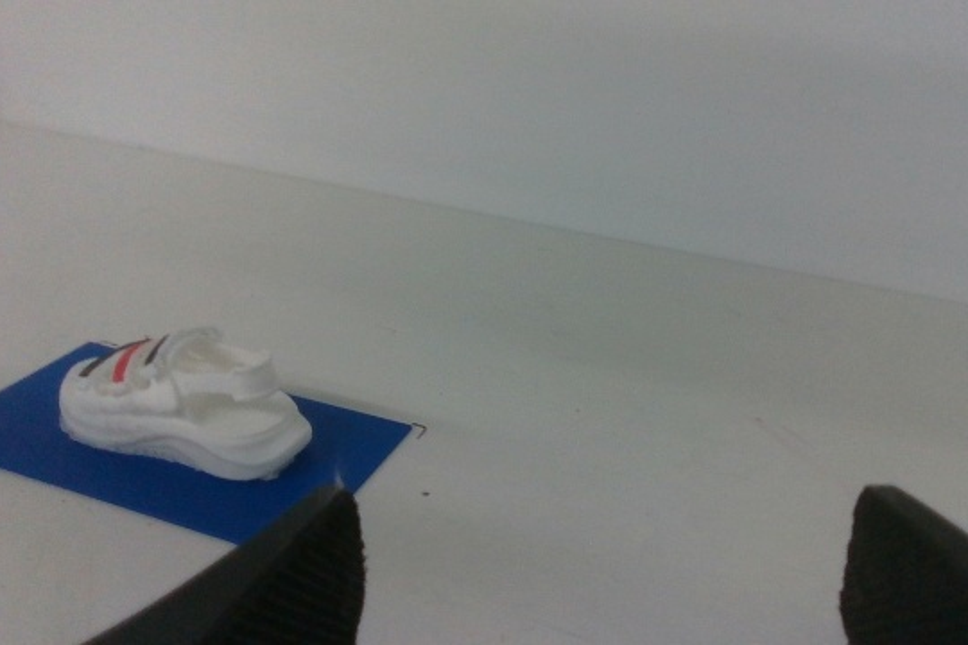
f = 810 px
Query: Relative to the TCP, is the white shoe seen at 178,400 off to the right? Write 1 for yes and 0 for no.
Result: 0
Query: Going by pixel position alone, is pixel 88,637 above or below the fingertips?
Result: Pixel 88,637 appears below the fingertips in the photo.
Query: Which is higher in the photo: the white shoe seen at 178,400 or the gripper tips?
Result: In the photo, the white shoe seen at 178,400 appears higher than the gripper tips.
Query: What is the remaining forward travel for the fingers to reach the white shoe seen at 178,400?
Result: Estimated 221 millimetres.
